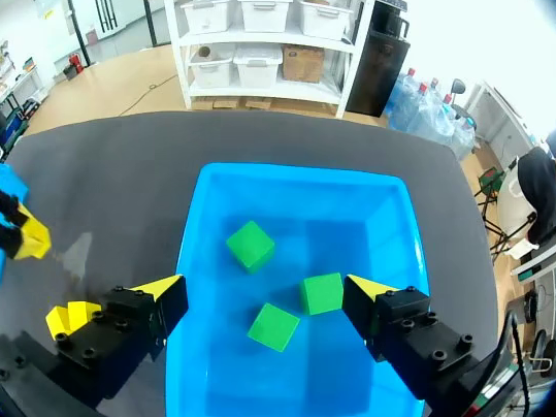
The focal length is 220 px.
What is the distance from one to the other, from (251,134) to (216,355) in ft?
0.849

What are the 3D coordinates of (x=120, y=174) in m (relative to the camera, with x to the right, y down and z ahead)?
(-0.212, -0.044, 0.236)

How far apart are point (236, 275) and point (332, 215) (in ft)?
0.343

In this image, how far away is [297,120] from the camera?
297 millimetres

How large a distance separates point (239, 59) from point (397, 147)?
1188mm

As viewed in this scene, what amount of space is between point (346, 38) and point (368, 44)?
14.5 centimetres

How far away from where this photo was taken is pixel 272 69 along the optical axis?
1130 millimetres

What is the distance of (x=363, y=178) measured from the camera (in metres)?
0.163

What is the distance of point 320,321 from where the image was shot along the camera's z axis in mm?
171

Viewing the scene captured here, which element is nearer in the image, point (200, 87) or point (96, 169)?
point (96, 169)

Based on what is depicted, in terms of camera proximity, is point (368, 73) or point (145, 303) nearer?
point (145, 303)

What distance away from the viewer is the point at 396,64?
104.5 centimetres

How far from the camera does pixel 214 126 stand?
28.3 cm

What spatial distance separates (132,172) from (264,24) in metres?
1.172

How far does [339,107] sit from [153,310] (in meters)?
1.534

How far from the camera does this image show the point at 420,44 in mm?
1096

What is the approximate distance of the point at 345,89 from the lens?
4.000 ft

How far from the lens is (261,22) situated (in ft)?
2.863

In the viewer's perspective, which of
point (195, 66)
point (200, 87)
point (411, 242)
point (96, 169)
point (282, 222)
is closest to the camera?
point (411, 242)

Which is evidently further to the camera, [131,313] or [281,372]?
[281,372]

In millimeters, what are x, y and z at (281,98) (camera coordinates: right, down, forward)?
(25, -789, 1431)

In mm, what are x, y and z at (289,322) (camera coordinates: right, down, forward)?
(8, 82, 142)

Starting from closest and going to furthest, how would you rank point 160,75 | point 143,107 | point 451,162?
1. point 451,162
2. point 143,107
3. point 160,75
